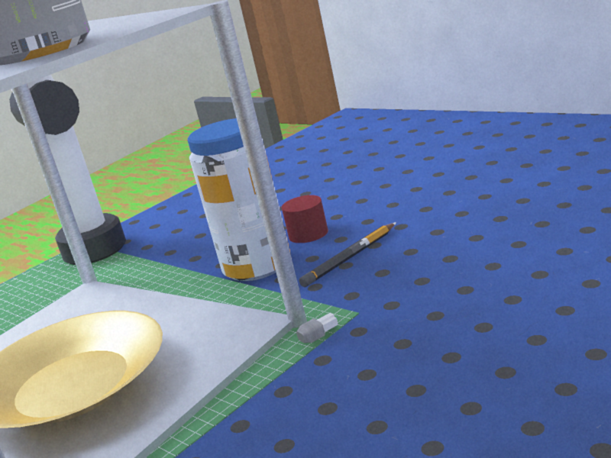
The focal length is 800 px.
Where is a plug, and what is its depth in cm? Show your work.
Position in the image: (316, 328)
Endpoints: (297, 337), (336, 318)
Size in pixels = √((336 - 297)² + (337 - 318)²) = 43 px
True size ≈ 3.6 cm
Depth = focal length × true size / size in pixels = 800 × 3.6 / 43 = 67.0 cm
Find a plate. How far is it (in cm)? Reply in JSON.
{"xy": [74, 366], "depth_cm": 68.4}
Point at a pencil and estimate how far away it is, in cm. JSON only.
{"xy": [344, 255], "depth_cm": 78.0}
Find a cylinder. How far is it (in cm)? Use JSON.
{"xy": [305, 219], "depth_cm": 83.7}
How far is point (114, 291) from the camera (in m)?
0.818
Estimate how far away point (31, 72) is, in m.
0.468
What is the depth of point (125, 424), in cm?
59.3
